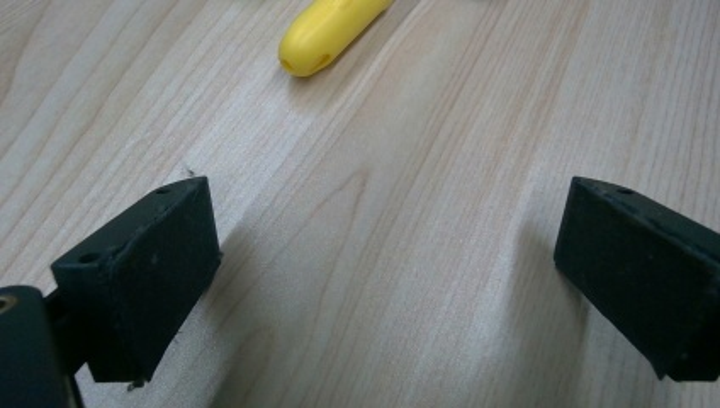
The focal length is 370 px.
So how far is the surface at (269, 359) from the yellow marker @ (326, 31)? -> 9.1 cm
Under 4 cm from the camera, the surface at (140, 208)? -> no
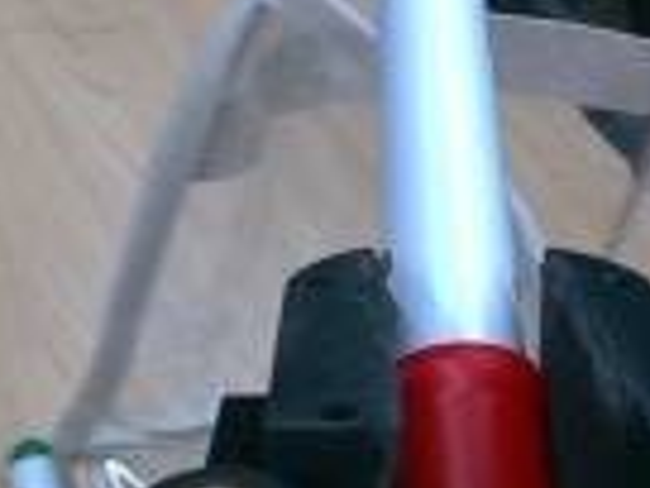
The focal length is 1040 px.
So how far is the surface at (446, 356) from the red-capped marker @ (442, 284)? -> 1.3 cm
Under 40 cm from the camera, the surface at (246, 88)? -> yes
